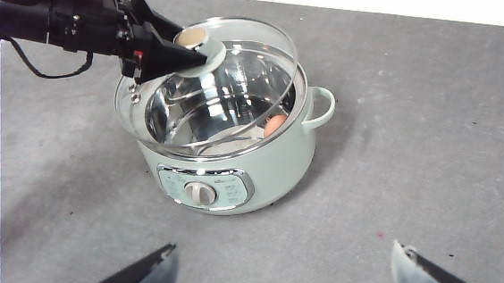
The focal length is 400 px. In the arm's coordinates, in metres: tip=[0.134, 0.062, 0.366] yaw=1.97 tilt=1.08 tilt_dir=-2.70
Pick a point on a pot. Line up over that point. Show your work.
Pot: at (269, 173)
Spot straight below the gripper: below the image
Gap right in the image ≈ -0.048 m
Gap up in the image ≈ 0.264 m
Image right, in the arm's axes = (cos(yaw), sin(yaw)) = (cos(1.97), sin(1.97)) = (-0.389, 0.921)
Image up, in the arm's axes = (-sin(yaw), cos(yaw)) = (-0.921, -0.389)
Move = gap right × image right + gap up × image up = -0.048 × (-0.389, 0.921) + 0.264 × (-0.921, -0.389) = (-0.224, -0.147) m
Goal = tip + move = (0.134, 0.062) + (-0.224, -0.147) = (-0.090, -0.085) m
Distance to move = √((-0.224)² + (-0.147)²) = 0.268 m
Lined up before moving (within 0.02 m)? 0.268 ≥ 0.02, so no
